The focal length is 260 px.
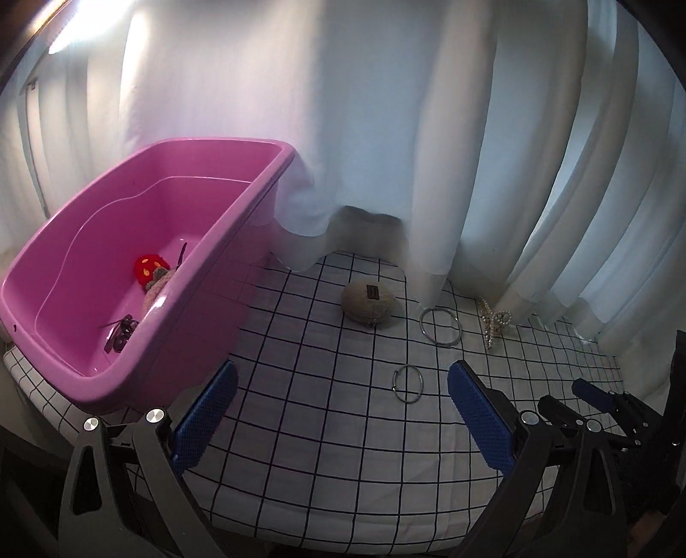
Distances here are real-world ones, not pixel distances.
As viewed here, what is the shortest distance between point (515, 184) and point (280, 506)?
481mm

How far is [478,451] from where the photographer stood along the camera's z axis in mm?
258

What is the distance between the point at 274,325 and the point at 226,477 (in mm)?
207

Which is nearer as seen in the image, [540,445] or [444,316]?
[540,445]

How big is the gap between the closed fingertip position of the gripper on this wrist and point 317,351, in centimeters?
20.7

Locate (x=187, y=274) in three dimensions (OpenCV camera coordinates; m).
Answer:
(-0.091, -0.008, 0.135)

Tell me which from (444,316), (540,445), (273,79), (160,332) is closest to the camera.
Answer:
(540,445)

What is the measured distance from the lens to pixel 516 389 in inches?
12.98

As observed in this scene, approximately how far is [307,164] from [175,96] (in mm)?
260

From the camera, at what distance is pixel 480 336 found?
1.285 ft

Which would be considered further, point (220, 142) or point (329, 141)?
point (220, 142)

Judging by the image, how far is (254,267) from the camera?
334mm

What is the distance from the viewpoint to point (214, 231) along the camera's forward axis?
16.4 cm

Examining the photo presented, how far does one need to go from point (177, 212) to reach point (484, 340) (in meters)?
0.568

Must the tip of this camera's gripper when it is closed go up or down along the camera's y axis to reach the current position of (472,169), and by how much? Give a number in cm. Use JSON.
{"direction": "up", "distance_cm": 16.6}

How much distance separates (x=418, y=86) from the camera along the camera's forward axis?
27.1cm

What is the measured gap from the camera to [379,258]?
47.7 centimetres

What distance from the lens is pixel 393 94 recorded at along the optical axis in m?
0.285

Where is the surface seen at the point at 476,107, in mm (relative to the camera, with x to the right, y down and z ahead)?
(136, -183, 195)

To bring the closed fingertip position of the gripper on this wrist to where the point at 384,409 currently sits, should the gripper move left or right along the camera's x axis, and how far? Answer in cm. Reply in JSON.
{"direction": "right", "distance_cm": 5.0}

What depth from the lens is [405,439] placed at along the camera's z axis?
26.5 cm

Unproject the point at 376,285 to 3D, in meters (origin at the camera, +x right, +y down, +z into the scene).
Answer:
(0.047, -0.003, 0.369)

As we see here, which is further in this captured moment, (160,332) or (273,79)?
(273,79)

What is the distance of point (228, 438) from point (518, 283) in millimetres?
473

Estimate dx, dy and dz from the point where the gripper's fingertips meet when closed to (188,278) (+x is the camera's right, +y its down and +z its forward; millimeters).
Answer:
(-89, -40, 3)

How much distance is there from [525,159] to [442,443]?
15.01 inches

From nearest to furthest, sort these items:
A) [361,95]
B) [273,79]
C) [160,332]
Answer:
[160,332], [273,79], [361,95]
